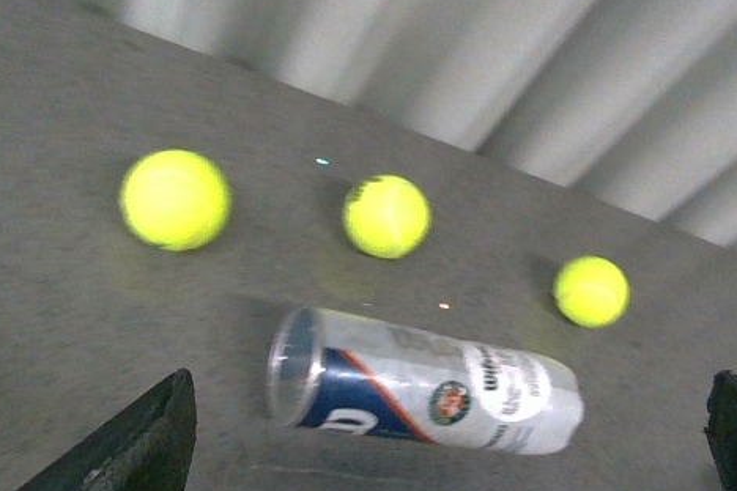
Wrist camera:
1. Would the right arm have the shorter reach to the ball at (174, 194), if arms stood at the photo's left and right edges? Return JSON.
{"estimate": "no"}
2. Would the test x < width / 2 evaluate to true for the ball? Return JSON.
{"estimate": "yes"}
